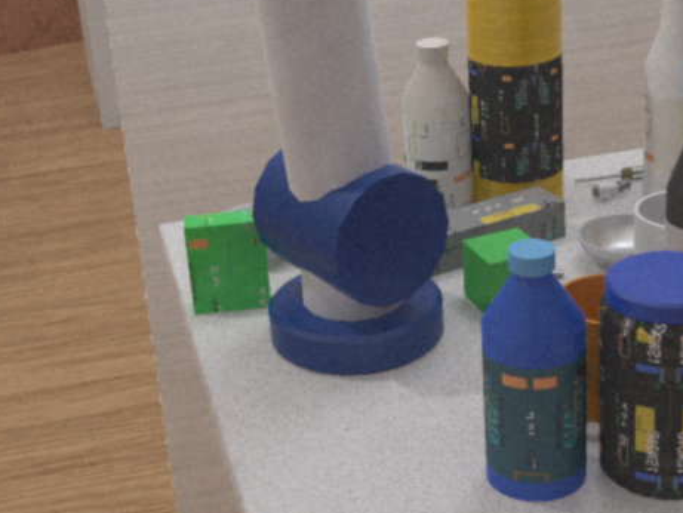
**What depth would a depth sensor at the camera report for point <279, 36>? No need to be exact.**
1.1 m

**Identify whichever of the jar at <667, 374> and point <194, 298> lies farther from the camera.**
Point <194, 298>

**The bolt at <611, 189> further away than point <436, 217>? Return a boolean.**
True

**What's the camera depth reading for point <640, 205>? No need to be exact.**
1.2 m

